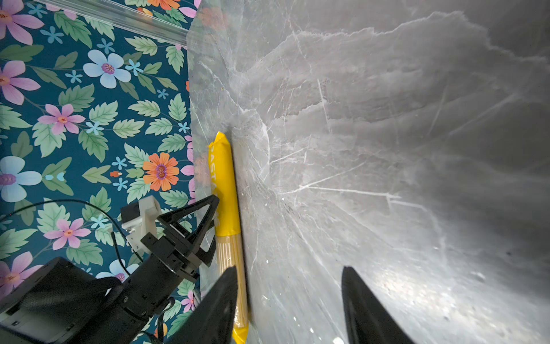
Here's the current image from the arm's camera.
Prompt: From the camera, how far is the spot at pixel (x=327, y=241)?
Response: roughly 18.0 cm

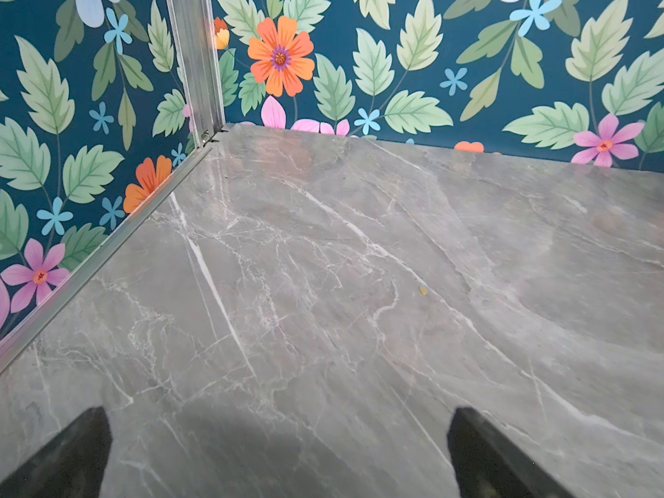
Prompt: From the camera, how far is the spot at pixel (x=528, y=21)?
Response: roughly 36.7 cm

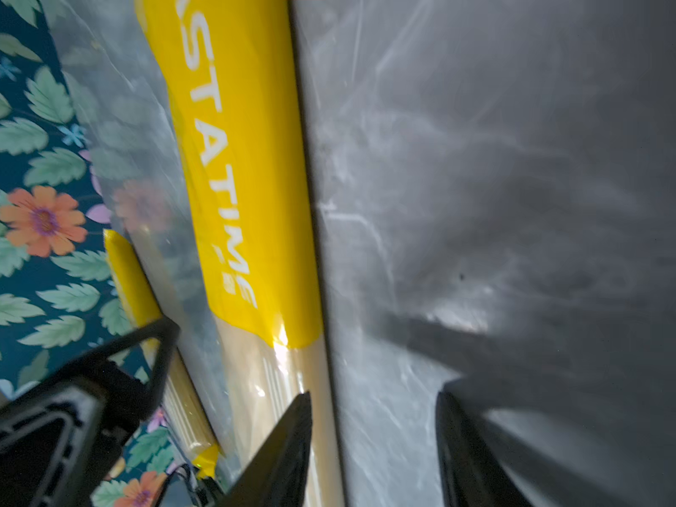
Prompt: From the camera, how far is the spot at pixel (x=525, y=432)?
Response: roughly 7.5 cm

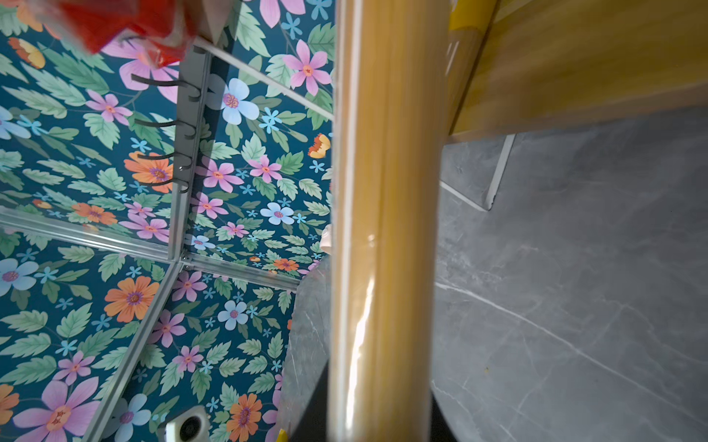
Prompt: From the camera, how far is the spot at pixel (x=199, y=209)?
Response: roughly 64.1 cm

